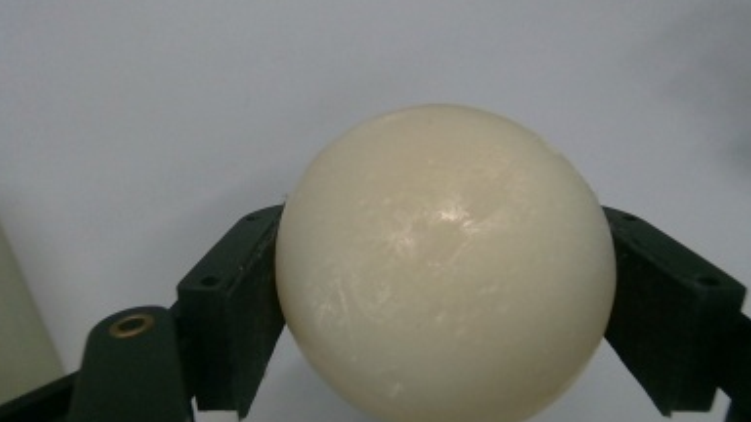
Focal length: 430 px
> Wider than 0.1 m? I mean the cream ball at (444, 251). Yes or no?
no
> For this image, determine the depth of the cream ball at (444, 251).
Estimated at 0.070 m.
